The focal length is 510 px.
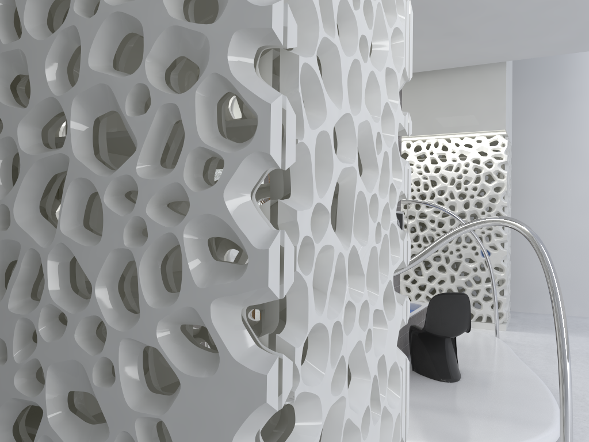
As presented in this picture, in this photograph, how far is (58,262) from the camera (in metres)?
1.35

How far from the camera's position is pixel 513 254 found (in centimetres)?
1006

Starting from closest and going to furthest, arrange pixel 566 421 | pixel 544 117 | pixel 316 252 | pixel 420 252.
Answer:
pixel 316 252 → pixel 566 421 → pixel 420 252 → pixel 544 117

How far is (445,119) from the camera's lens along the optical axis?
8116 mm

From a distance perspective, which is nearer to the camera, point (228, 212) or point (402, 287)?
point (228, 212)

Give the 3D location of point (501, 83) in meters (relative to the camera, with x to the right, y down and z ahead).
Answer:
(3.15, -2.09, 7.77)

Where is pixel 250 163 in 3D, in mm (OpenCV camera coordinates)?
(-94, -124, 1091)

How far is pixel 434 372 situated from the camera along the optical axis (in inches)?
192

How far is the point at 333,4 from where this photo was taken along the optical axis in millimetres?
1363

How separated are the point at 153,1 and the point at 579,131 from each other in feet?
33.5

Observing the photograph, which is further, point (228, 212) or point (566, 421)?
point (566, 421)

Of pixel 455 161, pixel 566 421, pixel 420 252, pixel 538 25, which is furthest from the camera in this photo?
pixel 455 161

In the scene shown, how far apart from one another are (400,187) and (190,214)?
1099 mm

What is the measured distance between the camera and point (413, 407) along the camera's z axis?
4.06 meters

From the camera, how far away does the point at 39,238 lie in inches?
53.8

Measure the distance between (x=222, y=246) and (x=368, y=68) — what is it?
119 centimetres

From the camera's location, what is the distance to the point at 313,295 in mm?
1251

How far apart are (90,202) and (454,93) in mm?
7593

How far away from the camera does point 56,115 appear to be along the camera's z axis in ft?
4.90

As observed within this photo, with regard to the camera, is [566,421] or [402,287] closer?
[566,421]

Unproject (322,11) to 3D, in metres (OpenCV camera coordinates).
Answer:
(0.08, -0.56, 1.36)

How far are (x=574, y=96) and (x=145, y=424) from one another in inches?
415

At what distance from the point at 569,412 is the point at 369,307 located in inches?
64.9
